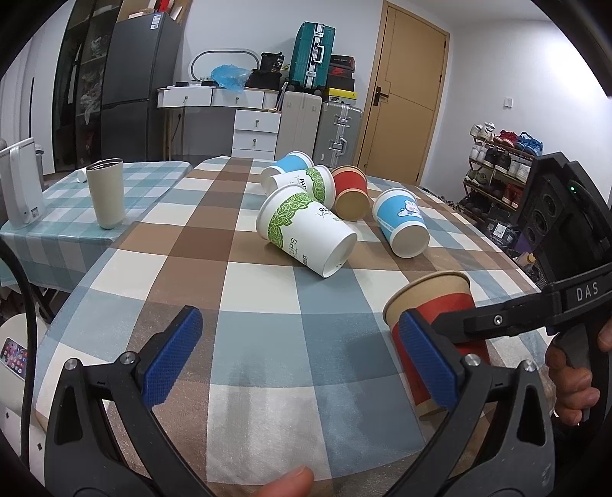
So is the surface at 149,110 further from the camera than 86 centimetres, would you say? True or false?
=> True
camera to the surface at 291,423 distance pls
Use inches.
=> 4.7 inches
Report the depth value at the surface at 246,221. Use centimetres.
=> 34.5 centimetres
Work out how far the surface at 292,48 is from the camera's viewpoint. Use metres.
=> 1.990 metres
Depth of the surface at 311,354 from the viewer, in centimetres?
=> 17.2 centimetres
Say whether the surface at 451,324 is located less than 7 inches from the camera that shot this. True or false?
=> True
